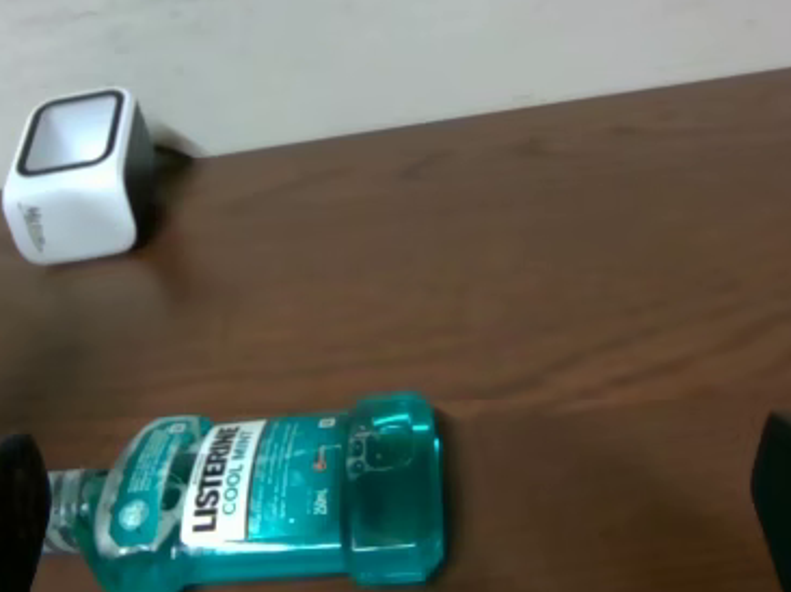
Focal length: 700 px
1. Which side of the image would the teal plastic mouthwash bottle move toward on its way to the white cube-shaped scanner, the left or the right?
left
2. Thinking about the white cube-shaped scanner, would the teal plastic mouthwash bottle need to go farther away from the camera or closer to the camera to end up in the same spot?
farther
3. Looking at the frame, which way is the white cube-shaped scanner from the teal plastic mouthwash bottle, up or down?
up
